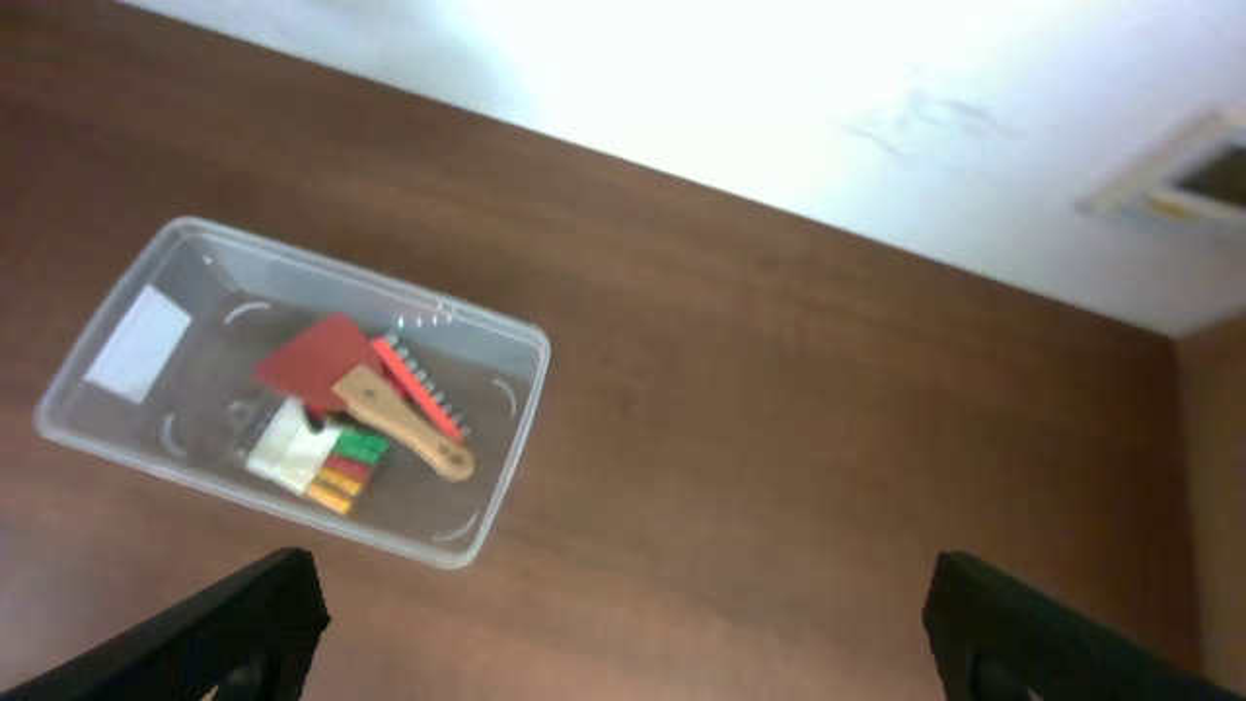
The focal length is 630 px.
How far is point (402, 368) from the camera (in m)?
0.543
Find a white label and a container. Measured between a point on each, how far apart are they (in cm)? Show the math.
White label: pixel (127, 367), depth ≈ 47.8 cm
Container: pixel (152, 402), depth ≈ 51.9 cm
Offset across the image ≈ 3.2 cm
Depth offset = 51.9 - 47.8 = 4.1 cm
Distance = √(offset across the image² + depth offset²) = √(3.2² + 4.1²) = 5.2 cm
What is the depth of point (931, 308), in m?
0.676
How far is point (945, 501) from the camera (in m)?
0.594
